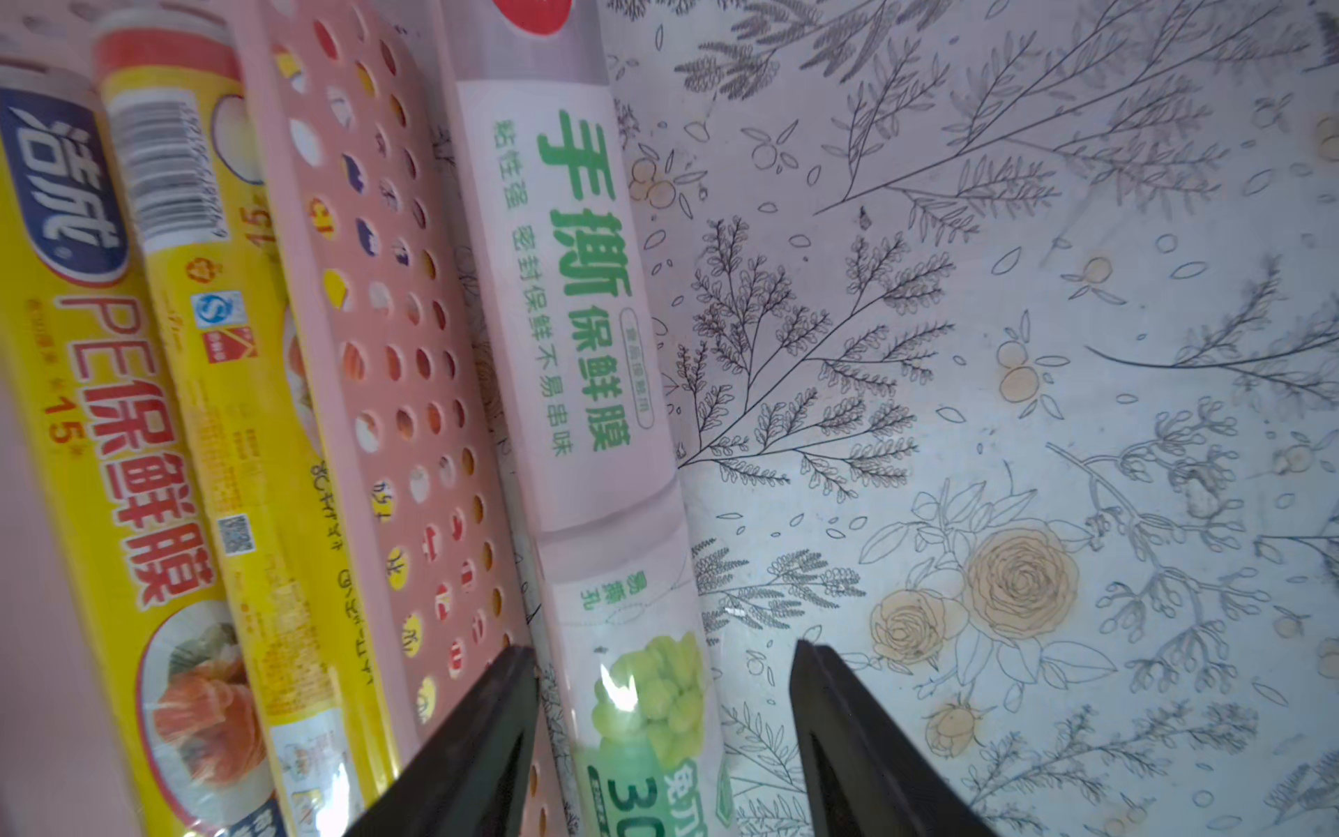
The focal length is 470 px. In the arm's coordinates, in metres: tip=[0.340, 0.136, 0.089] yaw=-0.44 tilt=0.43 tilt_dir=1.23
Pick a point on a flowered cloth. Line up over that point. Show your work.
Flowered cloth: pixel (1014, 363)
Where the gripper would land: (670, 600)
Offset right in the picture ≈ 0.116 m
Offset up in the picture ≈ 0.065 m
Picture right, in the arm's axes = (cos(yaw), sin(yaw)) = (cos(-0.44), sin(-0.44)) = (0.905, -0.426)
Picture up, in the arm's axes = (-sin(yaw), cos(yaw)) = (0.426, 0.905)
Move = offset right * picture right + offset up * picture up = 0.116 * (0.905, -0.426) + 0.065 * (0.426, 0.905) = (0.133, 0.009) m
Target = tip + move = (0.340, 0.136) + (0.133, 0.009) = (0.473, 0.145) m
Length of the move = sqrt(0.133^2 + 0.009^2) = 0.133 m
Lined up before moving (within 0.02 m)? 0.133 >= 0.02, so no
